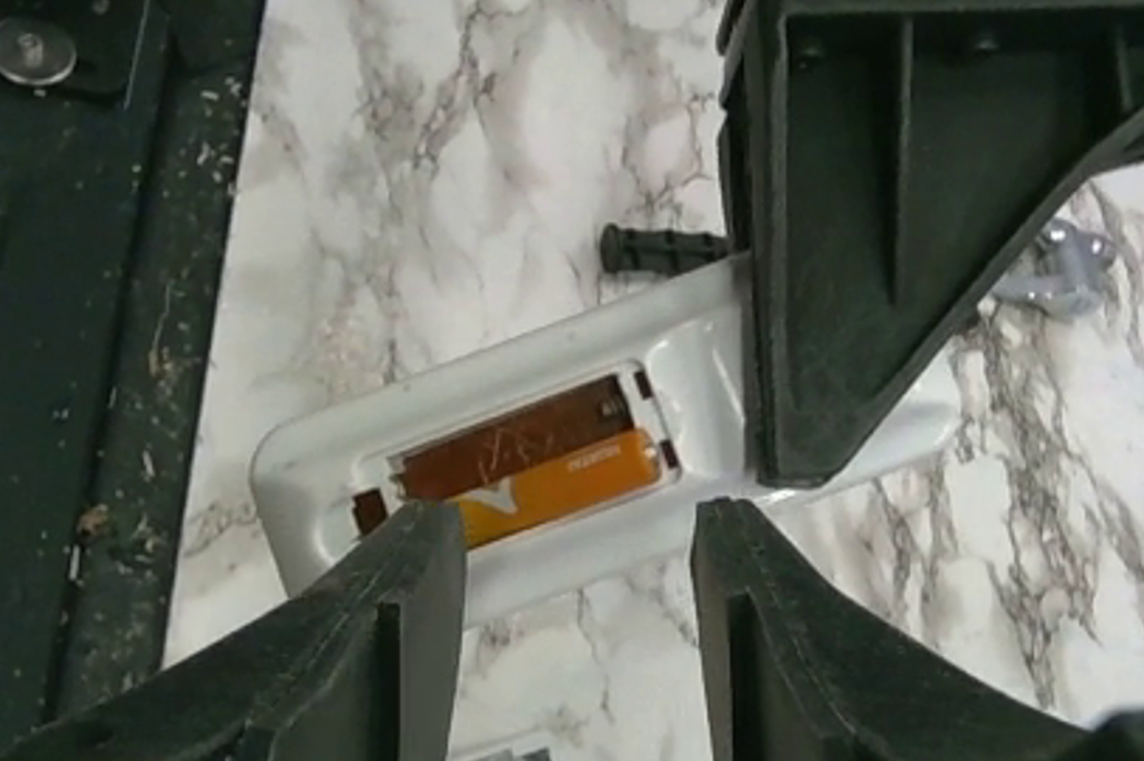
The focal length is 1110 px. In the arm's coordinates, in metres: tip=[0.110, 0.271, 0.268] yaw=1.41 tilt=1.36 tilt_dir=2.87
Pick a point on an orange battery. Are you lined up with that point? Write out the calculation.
Orange battery: at (573, 480)
Going straight down, the gripper lands at: (260, 758)
Offset right in the image ≈ 0.017 m
Offset up in the image ≈ 0.023 m
Image right, in the arm's axes = (cos(yaw), sin(yaw)) = (cos(1.41), sin(1.41)) = (0.160, 0.987)
Image up, in the arm's axes = (-sin(yaw), cos(yaw)) = (-0.987, 0.160)
Move = offset right × image right + offset up × image up = 0.017 × (0.160, 0.987) + 0.023 × (-0.987, 0.160) = (-0.020, 0.020) m
Target = tip + move = (0.110, 0.271) + (-0.020, 0.020) = (0.090, 0.291) m
Distance to move = √((-0.020)² + 0.020²) = 0.028 m
Lined up (within 0.02 m)? 0.028 ≥ 0.02, so no
